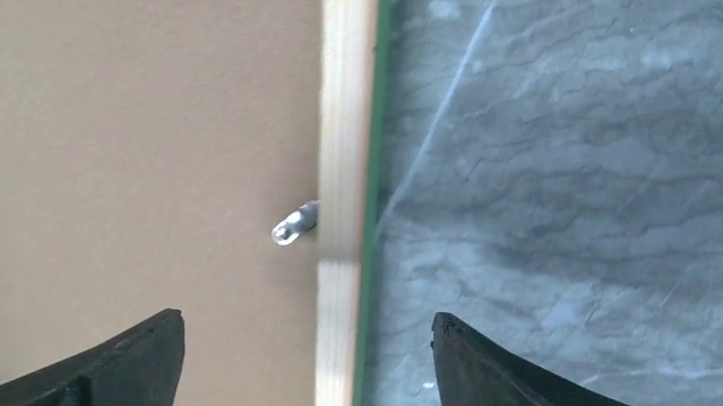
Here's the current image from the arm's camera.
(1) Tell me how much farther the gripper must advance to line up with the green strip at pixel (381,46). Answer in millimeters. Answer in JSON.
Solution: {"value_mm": 62}
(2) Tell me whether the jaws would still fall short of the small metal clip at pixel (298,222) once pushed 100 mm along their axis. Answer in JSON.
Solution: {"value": false}
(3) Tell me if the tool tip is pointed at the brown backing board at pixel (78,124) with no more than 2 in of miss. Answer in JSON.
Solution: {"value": false}
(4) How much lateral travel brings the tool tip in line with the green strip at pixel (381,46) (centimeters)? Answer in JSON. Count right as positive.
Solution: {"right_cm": 2.2}
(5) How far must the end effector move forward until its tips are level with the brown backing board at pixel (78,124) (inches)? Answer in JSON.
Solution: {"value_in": 3.5}
